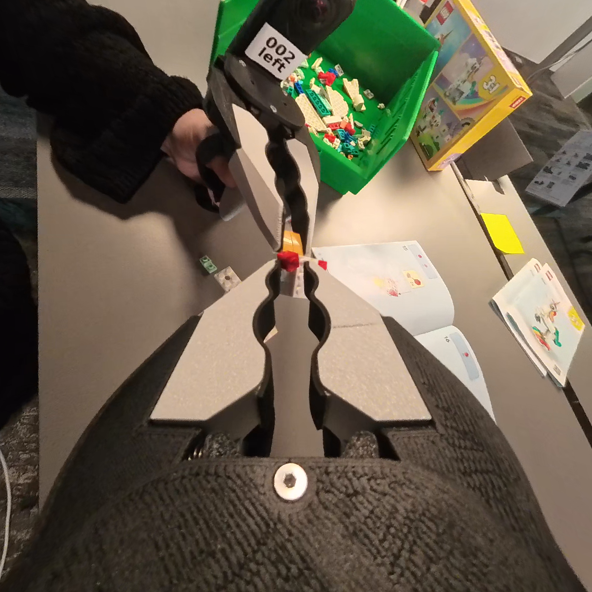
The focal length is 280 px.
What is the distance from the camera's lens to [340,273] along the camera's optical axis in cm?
30.7

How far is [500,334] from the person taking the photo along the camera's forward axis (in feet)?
1.292

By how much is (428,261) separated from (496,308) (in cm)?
13.5

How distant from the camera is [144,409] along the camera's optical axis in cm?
6.7

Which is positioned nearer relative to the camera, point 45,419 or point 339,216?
point 45,419

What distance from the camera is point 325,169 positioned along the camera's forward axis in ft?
1.069

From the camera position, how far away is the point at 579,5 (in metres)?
2.941

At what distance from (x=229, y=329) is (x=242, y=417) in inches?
1.17

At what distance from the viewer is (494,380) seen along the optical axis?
0.359m

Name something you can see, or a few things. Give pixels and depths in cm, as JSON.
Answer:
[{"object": "yellow note", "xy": [500, 232], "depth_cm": 48.6}, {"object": "yellow box", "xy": [464, 81], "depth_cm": 38.6}, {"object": "open instruction booklet", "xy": [392, 279], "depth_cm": 33.2}]

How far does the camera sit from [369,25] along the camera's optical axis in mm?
409

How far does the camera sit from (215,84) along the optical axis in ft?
0.575

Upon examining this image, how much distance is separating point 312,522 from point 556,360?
533 mm

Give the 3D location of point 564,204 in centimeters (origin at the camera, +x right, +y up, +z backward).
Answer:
(171.4, 59.5, -178.3)

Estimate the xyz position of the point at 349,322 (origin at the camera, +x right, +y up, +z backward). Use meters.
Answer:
(0.018, -0.008, -0.093)

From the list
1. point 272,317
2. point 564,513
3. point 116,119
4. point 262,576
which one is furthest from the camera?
point 564,513

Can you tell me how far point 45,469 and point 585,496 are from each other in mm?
558

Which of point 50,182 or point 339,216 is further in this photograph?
point 339,216
